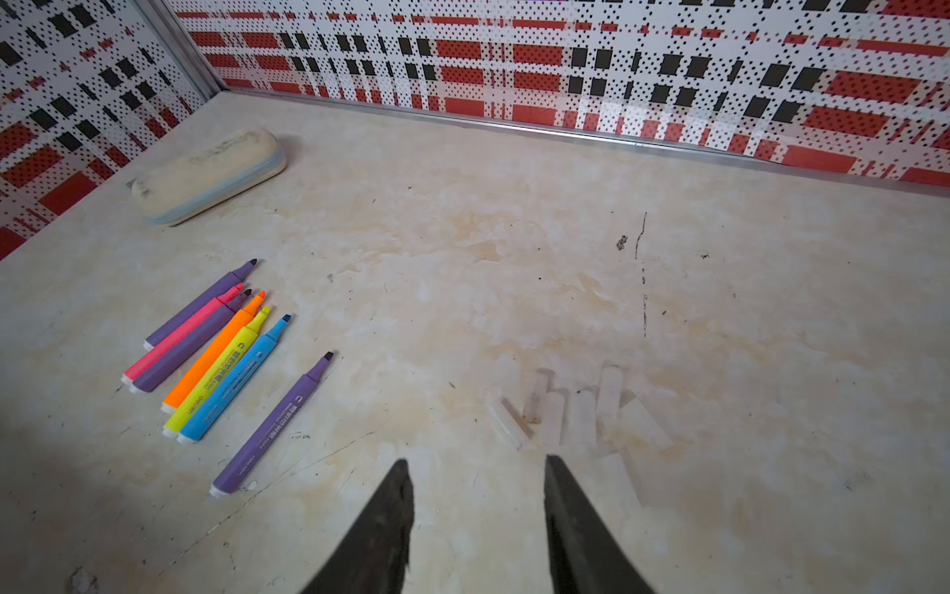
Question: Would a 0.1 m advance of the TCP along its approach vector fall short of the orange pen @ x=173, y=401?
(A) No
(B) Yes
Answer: B

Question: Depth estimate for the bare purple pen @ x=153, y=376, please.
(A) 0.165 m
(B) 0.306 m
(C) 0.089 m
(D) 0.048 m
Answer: B

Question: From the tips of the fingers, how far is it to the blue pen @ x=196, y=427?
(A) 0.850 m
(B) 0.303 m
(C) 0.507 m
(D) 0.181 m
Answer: B

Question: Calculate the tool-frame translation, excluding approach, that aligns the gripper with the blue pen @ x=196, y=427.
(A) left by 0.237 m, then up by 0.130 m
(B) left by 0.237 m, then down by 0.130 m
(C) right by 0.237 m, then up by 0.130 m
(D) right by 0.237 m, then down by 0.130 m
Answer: B

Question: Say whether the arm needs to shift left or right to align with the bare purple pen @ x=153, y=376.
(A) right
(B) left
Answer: B

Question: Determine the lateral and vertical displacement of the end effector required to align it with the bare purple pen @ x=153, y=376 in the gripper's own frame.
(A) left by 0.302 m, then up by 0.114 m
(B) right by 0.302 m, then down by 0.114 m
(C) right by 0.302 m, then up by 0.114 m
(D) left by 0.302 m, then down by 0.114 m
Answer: D

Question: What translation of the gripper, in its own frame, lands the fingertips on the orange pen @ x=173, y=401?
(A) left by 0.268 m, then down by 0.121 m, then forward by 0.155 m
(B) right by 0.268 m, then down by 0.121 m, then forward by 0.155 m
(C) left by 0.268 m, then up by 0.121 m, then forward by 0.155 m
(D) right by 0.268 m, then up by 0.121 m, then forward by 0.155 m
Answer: A

